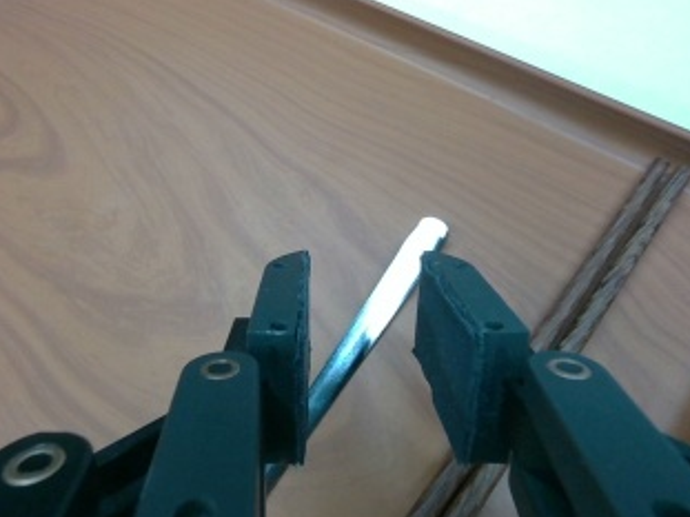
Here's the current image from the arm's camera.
<question>Find the distance between the handle @ <398, 282> and the camera. No need to be exact.</question>
<answer>149 millimeters.</answer>
<question>Find the distance between pixel <433, 493> and the camera. No need to be exact.</question>
<answer>124 millimeters.</answer>
<question>Find the distance between pixel <98, 49> and the camera. No need to be exact.</question>
<answer>210 millimeters.</answer>
<question>Find the distance between pixel <602, 258> and the camera. No need to be exact.</question>
<answer>143 millimeters.</answer>
